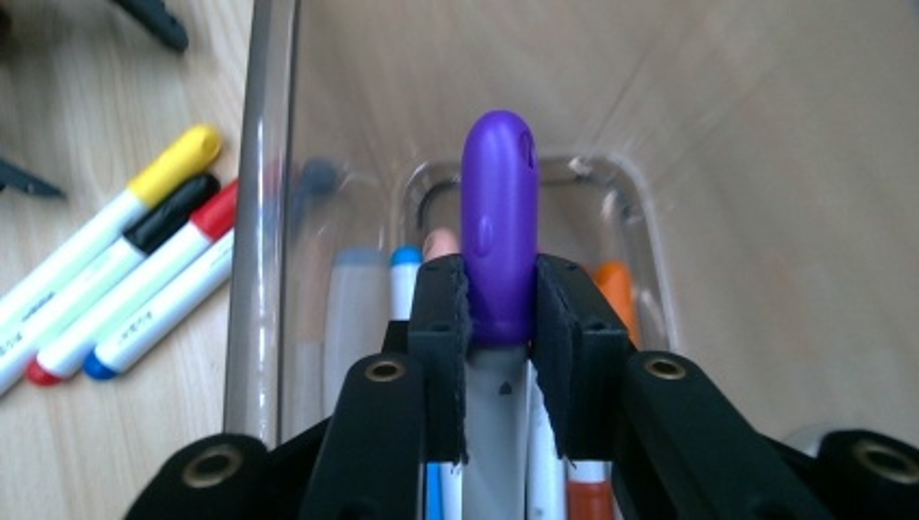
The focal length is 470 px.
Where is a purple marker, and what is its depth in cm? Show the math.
Location: (499, 232)
Edges: (500, 111), (500, 345)
Apparent size = 345 − 111 = 234 px
Physical size ≈ 5.3 cm
Depth = focal length × physical size ÷ apparent size = 470 × 5.3 ÷ 234 = 10.6 cm
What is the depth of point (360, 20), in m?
0.258
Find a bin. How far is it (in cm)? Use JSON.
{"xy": [265, 217], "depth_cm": 9.2}
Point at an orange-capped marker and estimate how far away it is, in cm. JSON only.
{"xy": [618, 287], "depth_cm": 20.3}
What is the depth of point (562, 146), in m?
0.241
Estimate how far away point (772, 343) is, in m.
0.219
